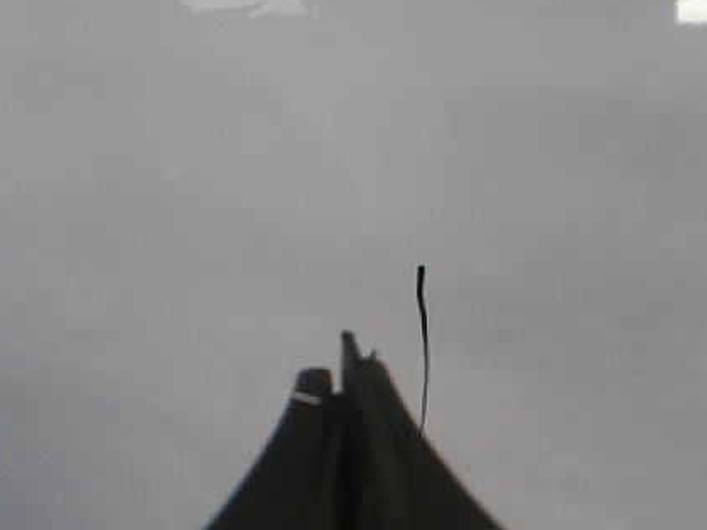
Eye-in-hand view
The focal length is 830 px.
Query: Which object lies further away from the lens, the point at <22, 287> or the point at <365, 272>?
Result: the point at <22, 287>
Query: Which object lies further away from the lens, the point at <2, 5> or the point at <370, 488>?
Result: the point at <2, 5>
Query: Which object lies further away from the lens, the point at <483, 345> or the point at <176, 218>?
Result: the point at <176, 218>
